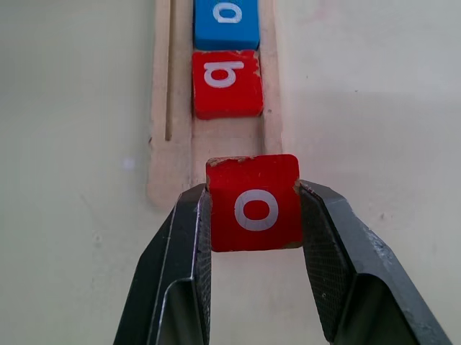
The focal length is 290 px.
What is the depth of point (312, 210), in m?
0.081
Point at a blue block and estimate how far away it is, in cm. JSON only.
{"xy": [226, 23], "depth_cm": 13.6}
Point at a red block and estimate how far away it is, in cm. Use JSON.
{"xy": [227, 88], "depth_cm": 12.6}
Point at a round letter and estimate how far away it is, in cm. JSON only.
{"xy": [253, 194], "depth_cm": 9.3}
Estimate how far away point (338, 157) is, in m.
0.134
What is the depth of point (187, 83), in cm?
13.2
